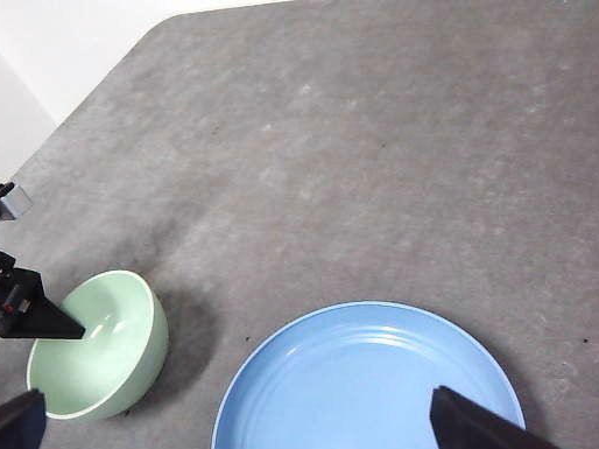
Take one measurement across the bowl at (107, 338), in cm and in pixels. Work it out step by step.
True span: about 13.2 cm
Edge pixels: (54, 419), (147, 285)
Span in the image = sqrt((147 - 54)^2 + (419 - 285)^2) = 163 px
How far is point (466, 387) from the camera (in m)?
0.343
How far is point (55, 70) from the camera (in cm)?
118.6
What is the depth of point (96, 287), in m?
0.503
